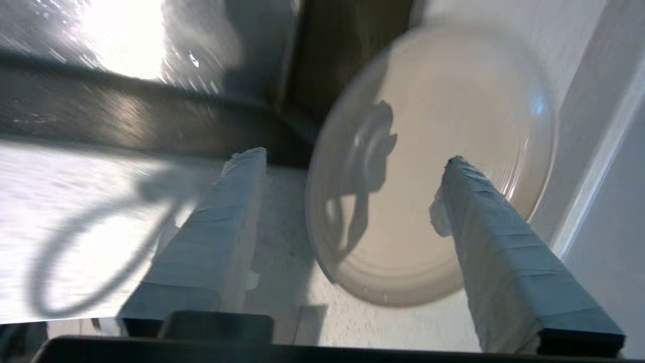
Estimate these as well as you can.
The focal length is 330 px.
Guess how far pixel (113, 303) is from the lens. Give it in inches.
Approximately 7.8 inches.
